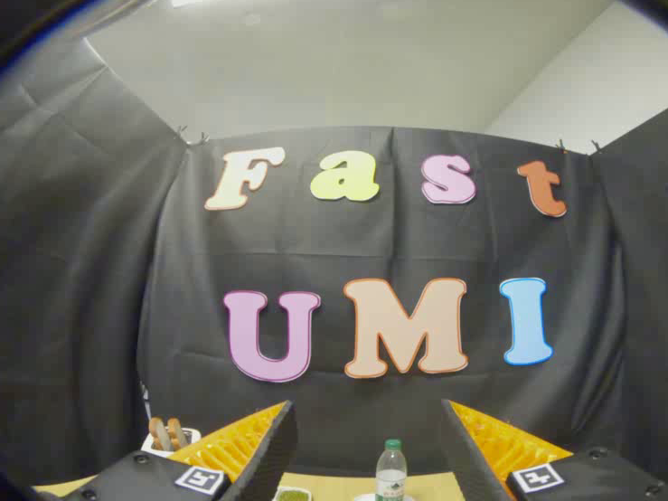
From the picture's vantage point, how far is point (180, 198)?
1.003 meters

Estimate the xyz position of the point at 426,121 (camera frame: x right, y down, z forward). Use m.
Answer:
(0.586, -1.039, 1.791)

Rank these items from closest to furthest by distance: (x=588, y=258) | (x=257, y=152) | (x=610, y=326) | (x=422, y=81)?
1. (x=610, y=326)
2. (x=588, y=258)
3. (x=257, y=152)
4. (x=422, y=81)

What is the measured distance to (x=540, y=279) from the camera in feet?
2.445

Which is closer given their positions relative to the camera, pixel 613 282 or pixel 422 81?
pixel 613 282

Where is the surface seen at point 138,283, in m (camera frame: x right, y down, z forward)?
(-0.679, 0.099, 0.855)

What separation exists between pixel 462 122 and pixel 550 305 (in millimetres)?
1625

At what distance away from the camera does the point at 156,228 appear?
3.148 feet

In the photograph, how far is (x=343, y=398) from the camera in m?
0.696

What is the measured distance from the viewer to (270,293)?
83.1 centimetres

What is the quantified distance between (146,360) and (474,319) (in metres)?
1.045

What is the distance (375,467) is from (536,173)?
1.261m

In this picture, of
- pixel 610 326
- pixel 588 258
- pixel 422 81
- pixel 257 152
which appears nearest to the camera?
pixel 610 326

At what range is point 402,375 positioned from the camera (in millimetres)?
703

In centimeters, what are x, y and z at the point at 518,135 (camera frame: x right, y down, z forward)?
(104.0, -83.9, 138.7)

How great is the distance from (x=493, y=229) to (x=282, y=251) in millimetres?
656

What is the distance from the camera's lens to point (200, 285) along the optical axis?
0.861 metres

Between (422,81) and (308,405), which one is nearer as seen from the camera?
(308,405)

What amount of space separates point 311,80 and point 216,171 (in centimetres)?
104.7

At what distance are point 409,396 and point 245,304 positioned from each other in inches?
21.65

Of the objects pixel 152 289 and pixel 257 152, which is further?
pixel 257 152

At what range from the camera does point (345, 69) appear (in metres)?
1.477

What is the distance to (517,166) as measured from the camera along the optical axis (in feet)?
3.017
